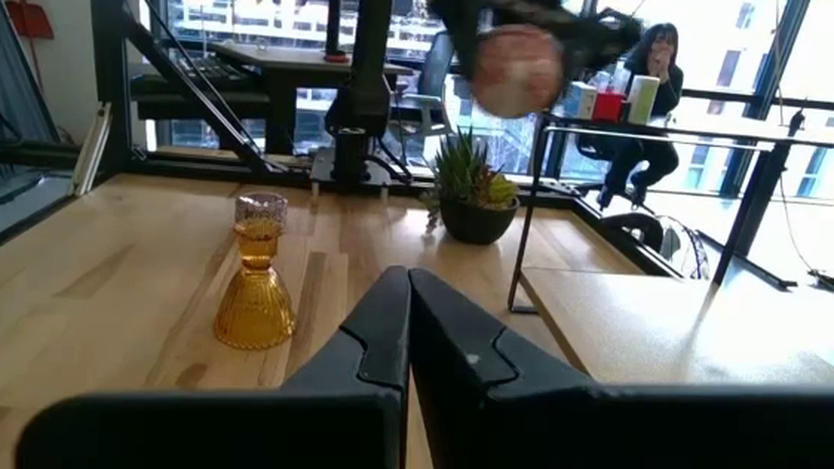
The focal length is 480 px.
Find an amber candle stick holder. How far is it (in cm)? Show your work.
Location: (255, 322)
Edges: (250, 348), (277, 196)
Size in the image = √((277 − 250)² + (348 − 196)²) = 154 px
True size ≈ 12.4 cm
Distance from the camera = focal length × true size / size in the image = 480 × 12.4 / 154 = 38.6 cm
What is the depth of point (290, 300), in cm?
42.0
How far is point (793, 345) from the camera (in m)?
0.38
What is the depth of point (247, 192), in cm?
72.7
